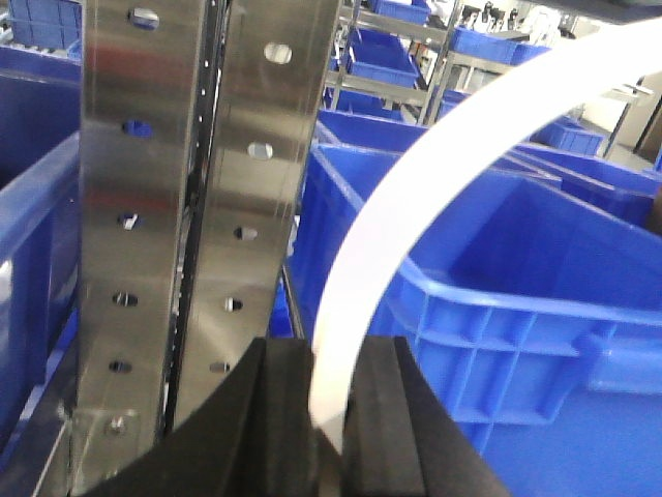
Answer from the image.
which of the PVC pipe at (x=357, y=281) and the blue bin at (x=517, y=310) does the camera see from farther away the blue bin
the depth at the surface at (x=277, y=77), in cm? 24.5 centimeters
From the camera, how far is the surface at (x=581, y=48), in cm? 8.8 centimeters
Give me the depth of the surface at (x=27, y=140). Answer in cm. 55.9 centimeters
